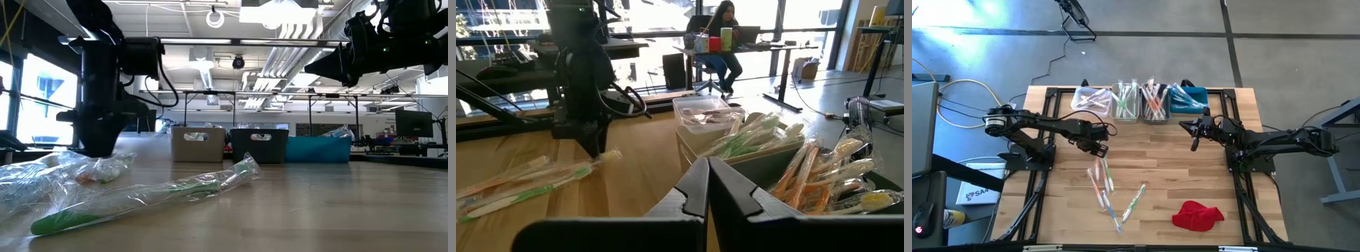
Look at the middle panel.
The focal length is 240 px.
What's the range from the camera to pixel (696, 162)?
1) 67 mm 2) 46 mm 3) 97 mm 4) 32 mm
3

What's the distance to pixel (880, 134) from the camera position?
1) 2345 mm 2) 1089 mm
1

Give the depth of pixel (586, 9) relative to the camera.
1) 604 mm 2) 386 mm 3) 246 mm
2

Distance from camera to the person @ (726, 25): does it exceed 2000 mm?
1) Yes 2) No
1

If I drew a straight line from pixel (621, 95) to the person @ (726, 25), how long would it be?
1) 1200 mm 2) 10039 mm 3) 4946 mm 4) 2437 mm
4

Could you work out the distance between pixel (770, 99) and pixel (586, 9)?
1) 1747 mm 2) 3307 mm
2

